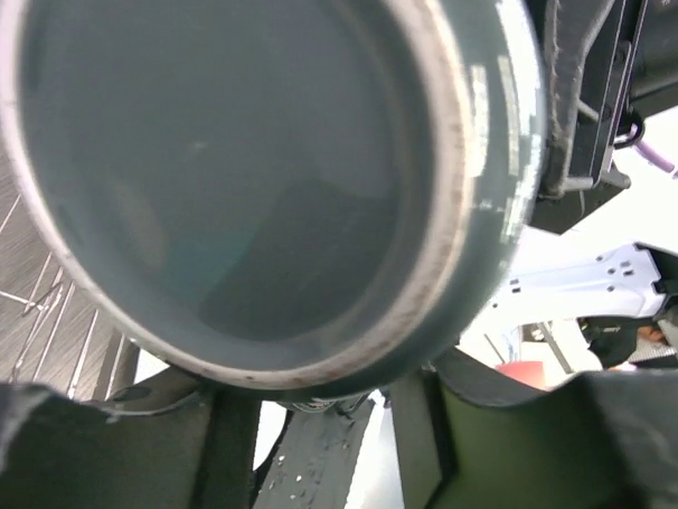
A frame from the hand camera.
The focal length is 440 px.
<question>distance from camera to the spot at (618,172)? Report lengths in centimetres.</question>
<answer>~27.8 cm</answer>
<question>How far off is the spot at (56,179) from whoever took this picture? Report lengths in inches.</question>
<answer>~2.6 in</answer>
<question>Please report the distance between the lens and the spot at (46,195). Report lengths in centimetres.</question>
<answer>~6.8 cm</answer>
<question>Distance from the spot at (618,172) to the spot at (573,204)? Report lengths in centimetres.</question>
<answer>~4.1 cm</answer>
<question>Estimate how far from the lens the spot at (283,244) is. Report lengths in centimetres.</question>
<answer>~5.8 cm</answer>
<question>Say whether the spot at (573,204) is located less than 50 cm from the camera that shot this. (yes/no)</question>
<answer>yes</answer>
